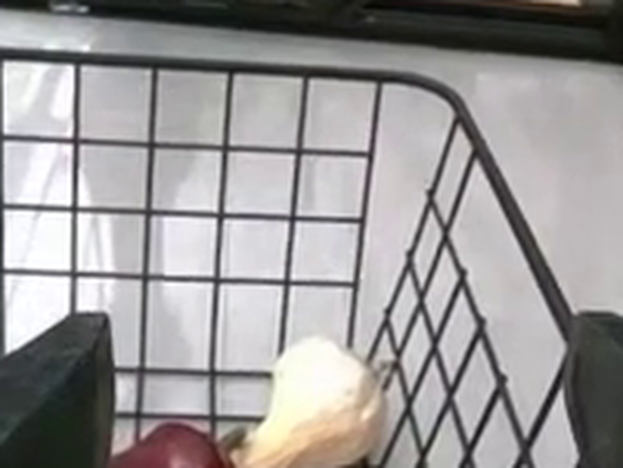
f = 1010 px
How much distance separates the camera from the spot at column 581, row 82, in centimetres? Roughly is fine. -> 71 cm
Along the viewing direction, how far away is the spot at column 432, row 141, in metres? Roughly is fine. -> 0.61 m
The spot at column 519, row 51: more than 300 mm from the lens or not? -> Yes
